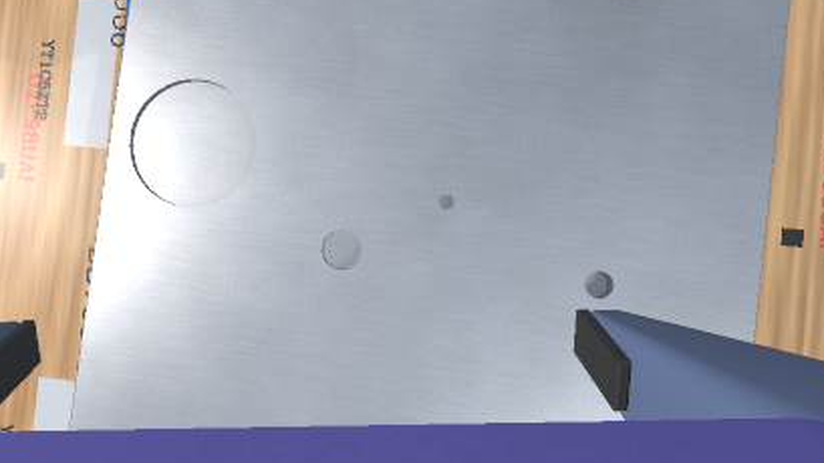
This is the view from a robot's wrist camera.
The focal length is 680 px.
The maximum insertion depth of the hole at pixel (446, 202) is 0.3 cm.
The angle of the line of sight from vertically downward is 1 deg.
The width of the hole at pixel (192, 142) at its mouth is 4.3 cm.
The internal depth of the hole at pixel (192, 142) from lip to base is 0.4 cm.
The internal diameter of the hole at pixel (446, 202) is 0.5 cm.
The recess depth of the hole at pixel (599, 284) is 0.7 cm.
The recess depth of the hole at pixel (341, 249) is 0.4 cm.
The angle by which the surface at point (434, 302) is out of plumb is 90 deg.
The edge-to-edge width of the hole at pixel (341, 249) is 1.3 cm.
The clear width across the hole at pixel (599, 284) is 0.9 cm.
